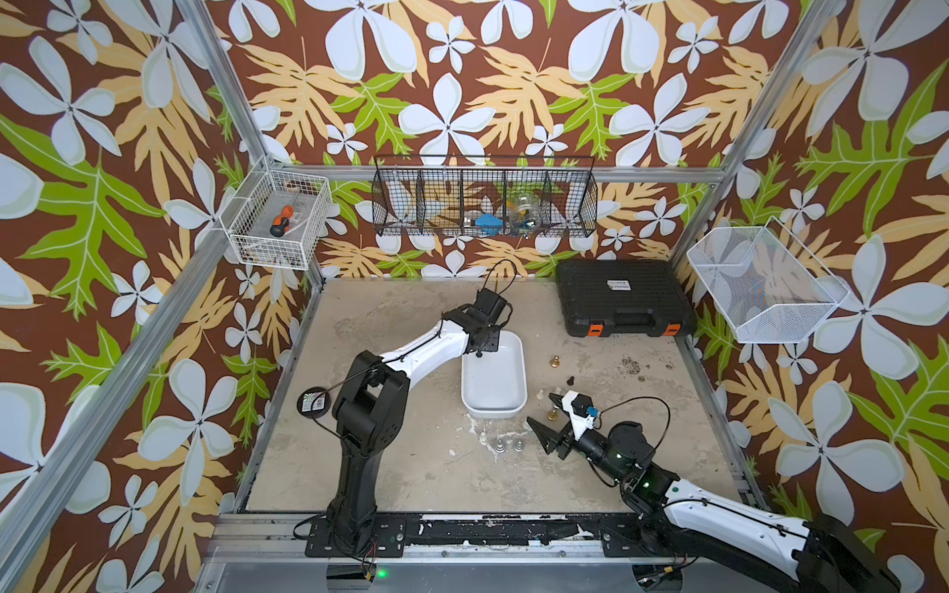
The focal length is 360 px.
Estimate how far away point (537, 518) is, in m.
0.784
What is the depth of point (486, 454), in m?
0.872
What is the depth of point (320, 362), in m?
1.032
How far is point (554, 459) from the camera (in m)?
0.865
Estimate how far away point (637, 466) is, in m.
0.593
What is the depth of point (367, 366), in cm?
53.1
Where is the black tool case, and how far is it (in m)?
(611, 297), 1.107 m
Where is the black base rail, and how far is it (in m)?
(620, 534), 0.757 m
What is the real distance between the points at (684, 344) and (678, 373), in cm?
15.3
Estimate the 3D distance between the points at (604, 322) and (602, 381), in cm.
16.6
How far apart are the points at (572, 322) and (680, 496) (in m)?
0.539
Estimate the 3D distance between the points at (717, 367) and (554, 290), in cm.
50.9
